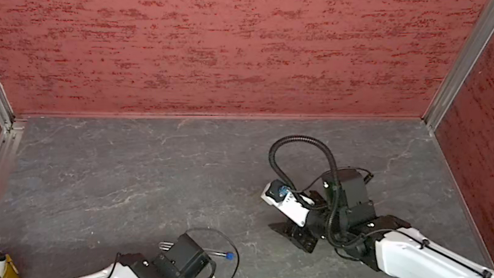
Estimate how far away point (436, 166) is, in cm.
112.2
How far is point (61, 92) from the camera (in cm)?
119.5
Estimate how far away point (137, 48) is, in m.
1.075
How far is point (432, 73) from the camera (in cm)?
115.7
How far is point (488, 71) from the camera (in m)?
1.040
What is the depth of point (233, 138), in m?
1.197
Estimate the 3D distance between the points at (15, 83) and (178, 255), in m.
0.749
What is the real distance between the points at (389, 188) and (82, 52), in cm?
82.6
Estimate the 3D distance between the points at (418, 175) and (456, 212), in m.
0.120
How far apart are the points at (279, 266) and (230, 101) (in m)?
0.481
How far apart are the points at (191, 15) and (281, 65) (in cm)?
26.3
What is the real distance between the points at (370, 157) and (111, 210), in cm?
67.2
